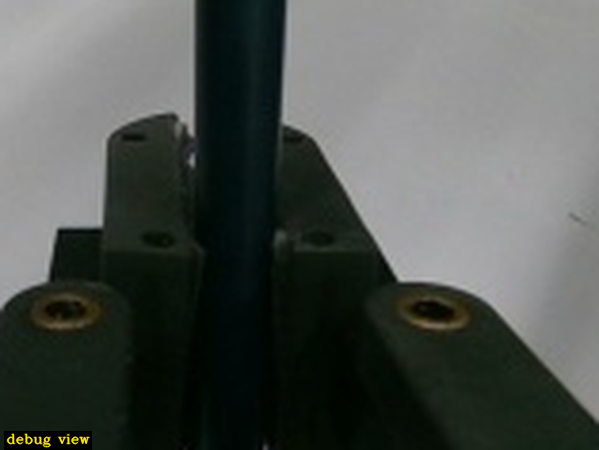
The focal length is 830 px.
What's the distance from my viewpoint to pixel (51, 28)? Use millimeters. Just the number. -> 227
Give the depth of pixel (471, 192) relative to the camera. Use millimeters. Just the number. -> 222
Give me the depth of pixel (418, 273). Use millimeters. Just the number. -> 202
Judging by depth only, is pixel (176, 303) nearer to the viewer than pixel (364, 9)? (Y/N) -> Y
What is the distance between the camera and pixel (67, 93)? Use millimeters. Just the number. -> 213
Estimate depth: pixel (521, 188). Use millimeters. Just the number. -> 226
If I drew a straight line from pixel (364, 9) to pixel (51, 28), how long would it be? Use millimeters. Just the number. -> 96
